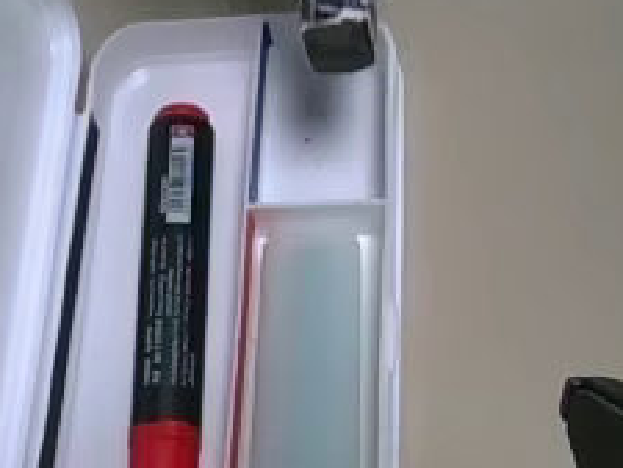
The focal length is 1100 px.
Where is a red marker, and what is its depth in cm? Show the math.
Pixel: (181, 139)
Endpoints: (138, 333), (204, 336)
Size in the image = √((204 − 138)² + (336 − 333)²) = 66 px
True size ≈ 1.7 cm
Distance from the camera = focal length × true size ÷ size in the image = 1100 × 1.7 ÷ 66 = 28.3 cm
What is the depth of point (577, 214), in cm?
27.9
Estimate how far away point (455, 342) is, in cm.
27.3
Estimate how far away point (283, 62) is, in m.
0.31
